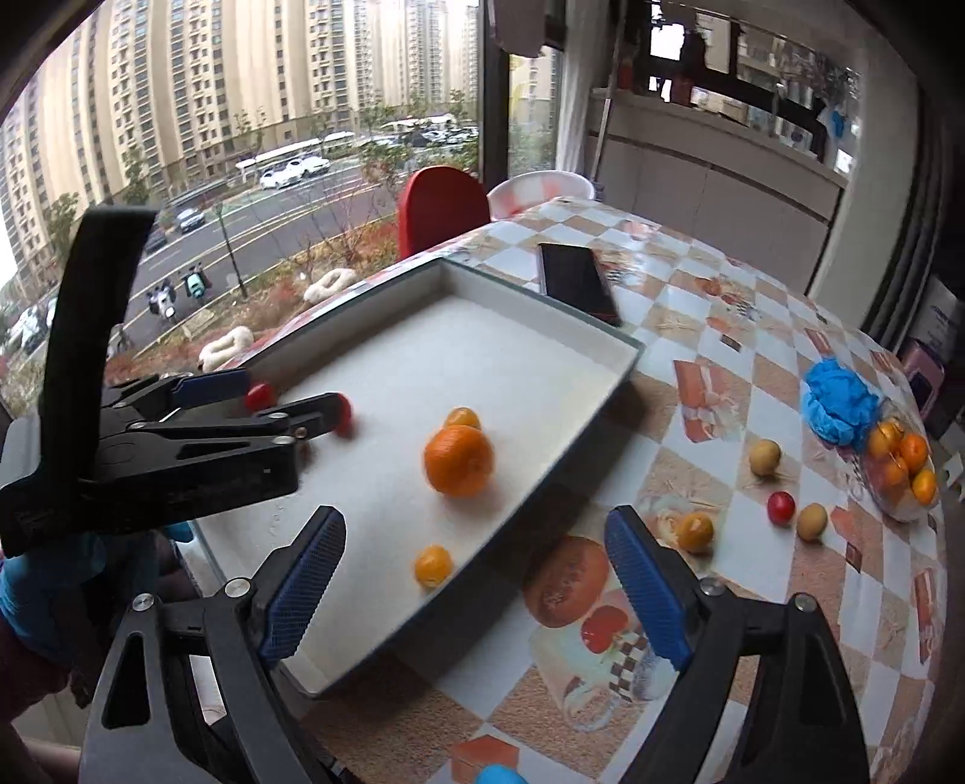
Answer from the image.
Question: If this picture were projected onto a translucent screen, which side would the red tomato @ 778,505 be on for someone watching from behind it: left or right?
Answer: left

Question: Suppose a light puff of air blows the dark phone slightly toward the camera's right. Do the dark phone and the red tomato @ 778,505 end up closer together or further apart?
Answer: closer together

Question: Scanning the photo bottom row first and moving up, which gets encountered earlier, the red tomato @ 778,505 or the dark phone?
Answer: the red tomato

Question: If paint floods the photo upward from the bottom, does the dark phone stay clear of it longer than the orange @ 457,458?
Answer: yes

